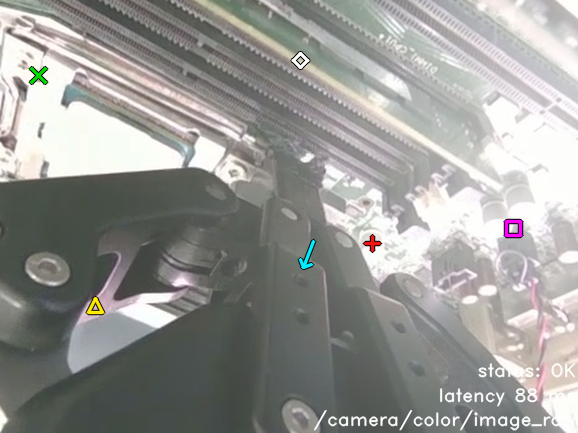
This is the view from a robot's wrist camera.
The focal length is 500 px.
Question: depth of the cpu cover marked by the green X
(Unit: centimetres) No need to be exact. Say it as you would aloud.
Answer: Fourteen centimetres.

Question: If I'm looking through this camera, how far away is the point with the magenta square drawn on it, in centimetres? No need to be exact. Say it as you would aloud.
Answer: Seventeen centimetres.

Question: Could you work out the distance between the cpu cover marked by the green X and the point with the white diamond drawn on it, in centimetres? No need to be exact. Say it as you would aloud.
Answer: Nine centimetres.

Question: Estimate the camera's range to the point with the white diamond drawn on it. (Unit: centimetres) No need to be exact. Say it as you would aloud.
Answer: Ten centimetres.

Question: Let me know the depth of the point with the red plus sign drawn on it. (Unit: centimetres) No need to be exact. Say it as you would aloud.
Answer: Eighteen centimetres.

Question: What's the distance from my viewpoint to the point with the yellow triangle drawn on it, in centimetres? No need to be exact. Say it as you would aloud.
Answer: Nine centimetres.

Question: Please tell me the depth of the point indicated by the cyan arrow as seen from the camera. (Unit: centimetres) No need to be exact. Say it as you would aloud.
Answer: Ten centimetres.

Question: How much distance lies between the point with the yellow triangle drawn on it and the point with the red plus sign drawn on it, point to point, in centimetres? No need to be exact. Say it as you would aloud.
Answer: Eleven centimetres.

